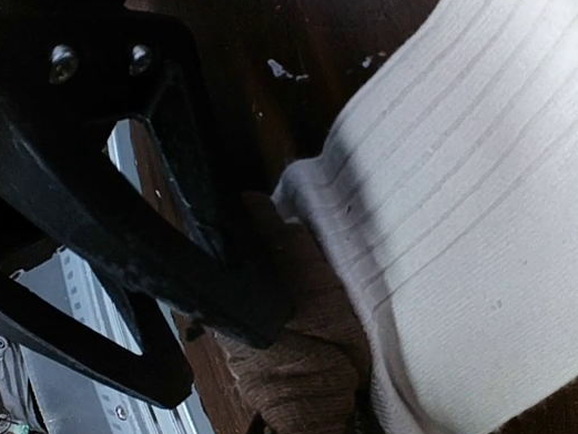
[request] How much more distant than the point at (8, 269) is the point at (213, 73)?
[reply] 4.2cm
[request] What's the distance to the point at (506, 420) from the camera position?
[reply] 7.0cm
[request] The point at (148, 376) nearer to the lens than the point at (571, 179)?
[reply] no
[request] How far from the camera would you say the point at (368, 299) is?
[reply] 8.5cm
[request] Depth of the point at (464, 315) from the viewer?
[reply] 7.5cm
